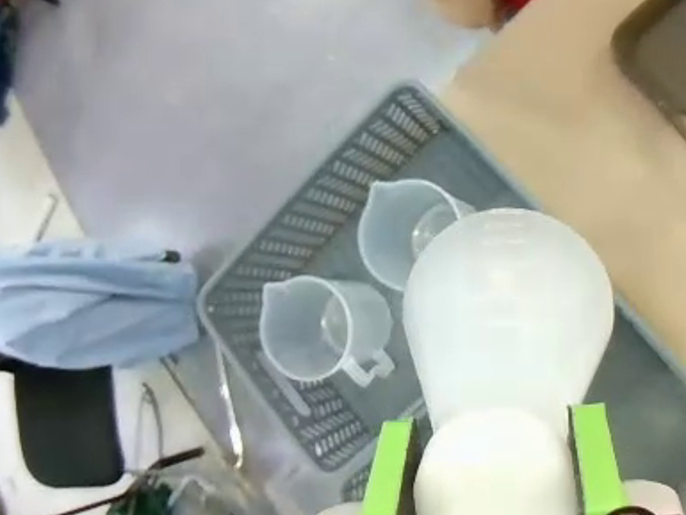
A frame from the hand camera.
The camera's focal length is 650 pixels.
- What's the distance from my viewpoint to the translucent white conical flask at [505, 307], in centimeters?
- roughly 18.4 cm
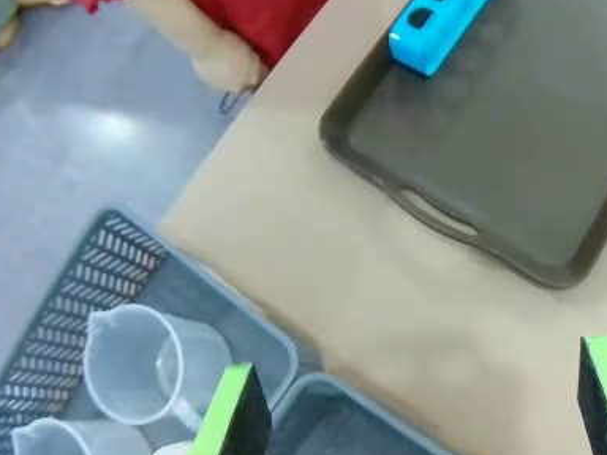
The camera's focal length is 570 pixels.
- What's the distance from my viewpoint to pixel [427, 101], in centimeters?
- roughly 54.8 cm
